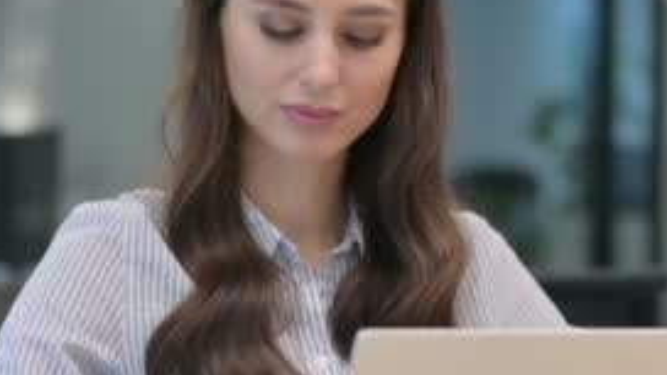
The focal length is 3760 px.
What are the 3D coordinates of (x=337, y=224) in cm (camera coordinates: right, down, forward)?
(0, 3, 356)

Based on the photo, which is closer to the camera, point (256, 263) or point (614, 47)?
point (256, 263)

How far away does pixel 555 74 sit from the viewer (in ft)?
28.8

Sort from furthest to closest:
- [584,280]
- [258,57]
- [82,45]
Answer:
[82,45]
[584,280]
[258,57]

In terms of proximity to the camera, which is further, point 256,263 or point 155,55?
point 155,55

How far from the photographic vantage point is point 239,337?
3.32m

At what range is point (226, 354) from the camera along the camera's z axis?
3300mm

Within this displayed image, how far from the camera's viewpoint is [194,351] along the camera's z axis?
3.29m

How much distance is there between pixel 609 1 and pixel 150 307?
5.55 meters

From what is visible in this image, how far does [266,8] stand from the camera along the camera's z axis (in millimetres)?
3305

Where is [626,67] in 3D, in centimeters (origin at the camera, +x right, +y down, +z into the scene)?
(69, -28, 886)

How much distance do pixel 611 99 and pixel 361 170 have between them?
535 centimetres

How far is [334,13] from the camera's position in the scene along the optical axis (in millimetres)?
3298

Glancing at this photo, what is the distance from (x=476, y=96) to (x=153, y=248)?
533 centimetres

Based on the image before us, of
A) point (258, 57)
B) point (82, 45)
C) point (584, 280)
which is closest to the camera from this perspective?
point (258, 57)

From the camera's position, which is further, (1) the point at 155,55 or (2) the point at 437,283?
(1) the point at 155,55

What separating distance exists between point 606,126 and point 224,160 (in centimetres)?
547

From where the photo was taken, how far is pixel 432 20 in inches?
137

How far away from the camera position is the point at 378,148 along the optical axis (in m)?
3.55

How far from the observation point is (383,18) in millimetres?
3335

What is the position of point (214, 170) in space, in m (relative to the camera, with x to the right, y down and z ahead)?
(-0.11, -0.02, 3.43)

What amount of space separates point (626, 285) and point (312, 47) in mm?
2120

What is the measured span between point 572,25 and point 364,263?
536cm
